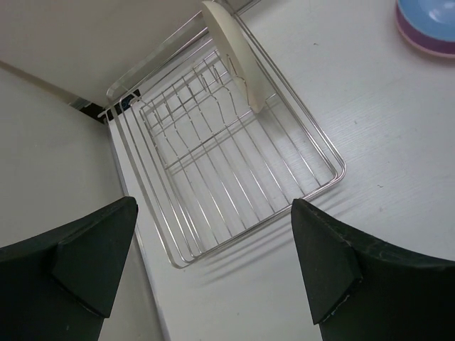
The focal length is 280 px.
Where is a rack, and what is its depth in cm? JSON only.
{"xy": [222, 168], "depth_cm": 56.3}
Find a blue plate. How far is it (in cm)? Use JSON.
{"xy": [431, 17], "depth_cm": 45.4}
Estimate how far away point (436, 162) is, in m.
0.422
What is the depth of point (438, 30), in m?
0.445
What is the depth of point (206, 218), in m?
0.557
